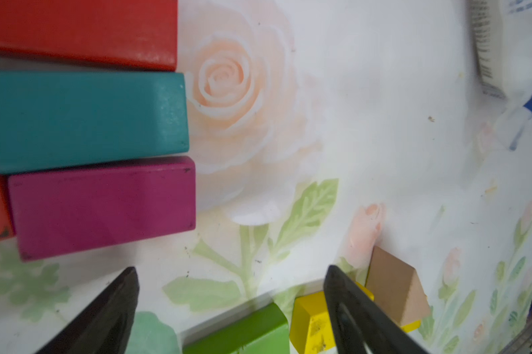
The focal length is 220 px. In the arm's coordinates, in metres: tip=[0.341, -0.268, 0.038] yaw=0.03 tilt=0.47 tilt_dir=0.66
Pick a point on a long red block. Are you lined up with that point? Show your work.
Long red block: at (84, 11)
Spot straight below the gripper: (215, 245)
Error right in the image ≈ -0.046 m
Error up in the image ≈ 0.096 m
Image right, in the arm's axes = (cos(yaw), sin(yaw)) = (cos(0.03), sin(0.03)) = (1.000, 0.030)
Image up, in the arm's axes = (-sin(yaw), cos(yaw)) = (-0.030, 1.000)
Move = error right × image right + error up × image up = -0.046 × (1.000, 0.030) + 0.096 × (-0.030, 1.000) = (-0.049, 0.095) m
Goal = tip + move = (0.341, -0.268) + (-0.049, 0.095) = (0.292, -0.173) m
Distance to move = √((-0.049)² + 0.095²) = 0.107 m
Lined up (within 0.02 m)? 0.107 ≥ 0.02, so no
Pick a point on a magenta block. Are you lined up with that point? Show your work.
Magenta block: at (79, 209)
Spot straight below the gripper: (215, 245)
Error right in the image ≈ -0.054 m
Error up in the image ≈ 0.035 m
Image right, in the arm's axes = (cos(yaw), sin(yaw)) = (cos(0.03), sin(0.03)) = (1.000, 0.030)
Image up, in the arm's axes = (-sin(yaw), cos(yaw)) = (-0.030, 1.000)
Move = error right × image right + error up × image up = -0.054 × (1.000, 0.030) + 0.035 × (-0.030, 1.000) = (-0.055, 0.033) m
Goal = tip + move = (0.341, -0.268) + (-0.055, 0.033) = (0.286, -0.235) m
Distance to move = √((-0.055)² + 0.033²) = 0.064 m
Lined up (within 0.02 m)? 0.064 ≥ 0.02, so no
